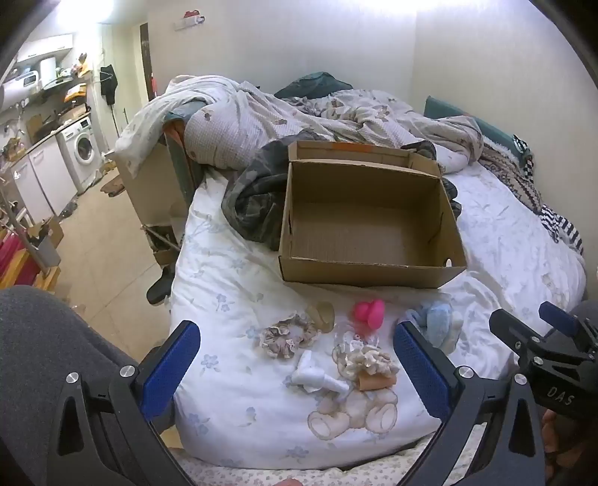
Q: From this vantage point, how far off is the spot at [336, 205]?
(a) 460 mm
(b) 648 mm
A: (a)
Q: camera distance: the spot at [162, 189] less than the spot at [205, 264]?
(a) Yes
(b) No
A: (b)
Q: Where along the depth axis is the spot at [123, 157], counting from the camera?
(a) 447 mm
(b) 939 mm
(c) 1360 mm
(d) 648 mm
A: (d)
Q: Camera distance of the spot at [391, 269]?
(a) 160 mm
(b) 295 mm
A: (b)
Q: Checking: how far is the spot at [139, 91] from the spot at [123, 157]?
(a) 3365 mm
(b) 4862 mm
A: (a)
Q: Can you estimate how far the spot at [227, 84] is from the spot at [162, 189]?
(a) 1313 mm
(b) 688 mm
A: (b)
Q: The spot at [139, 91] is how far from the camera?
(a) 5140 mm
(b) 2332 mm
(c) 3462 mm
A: (b)
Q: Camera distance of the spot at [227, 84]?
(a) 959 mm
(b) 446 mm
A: (a)
